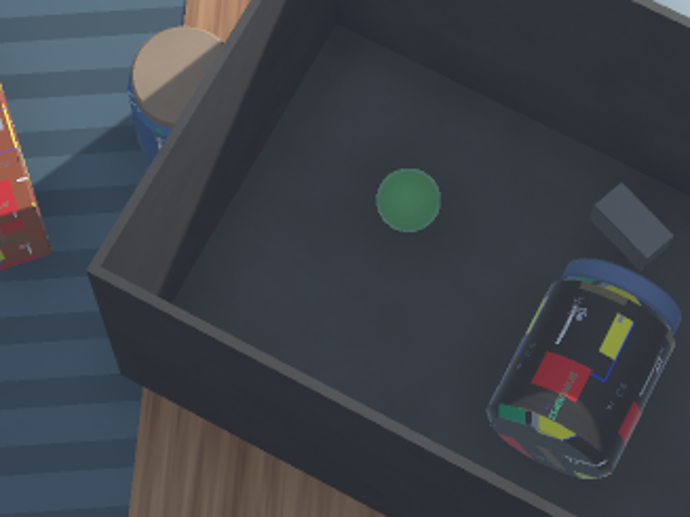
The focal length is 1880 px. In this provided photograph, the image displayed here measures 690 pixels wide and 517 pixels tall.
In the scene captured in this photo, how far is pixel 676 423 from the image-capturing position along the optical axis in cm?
124.2

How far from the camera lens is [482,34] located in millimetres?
1232

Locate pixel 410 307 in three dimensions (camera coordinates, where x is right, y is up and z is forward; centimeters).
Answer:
(4.4, -3.3, 126.3)

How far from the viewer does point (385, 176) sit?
1292mm

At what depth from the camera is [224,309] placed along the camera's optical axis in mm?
1259

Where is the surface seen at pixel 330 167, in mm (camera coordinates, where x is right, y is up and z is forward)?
(-10, 62, 1293)

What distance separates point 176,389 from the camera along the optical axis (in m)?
1.198

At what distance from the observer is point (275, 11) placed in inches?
44.81

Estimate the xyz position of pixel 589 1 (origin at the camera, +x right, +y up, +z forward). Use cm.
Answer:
(14.6, 15.3, 112.3)

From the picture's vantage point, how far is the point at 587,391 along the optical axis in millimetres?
1157

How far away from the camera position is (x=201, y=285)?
1.264 meters

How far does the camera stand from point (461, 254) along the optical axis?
1.276 m
